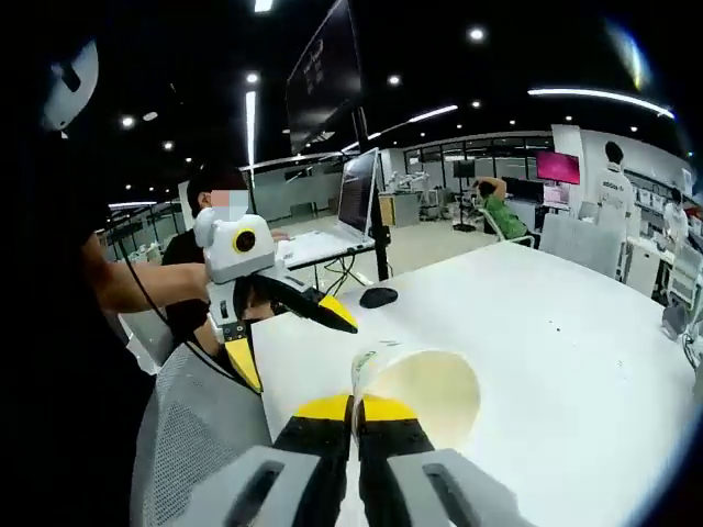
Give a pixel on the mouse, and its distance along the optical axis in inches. x=379, y=296, 23.9 inches
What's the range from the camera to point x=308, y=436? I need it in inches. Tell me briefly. About 2.6 inches from the camera.
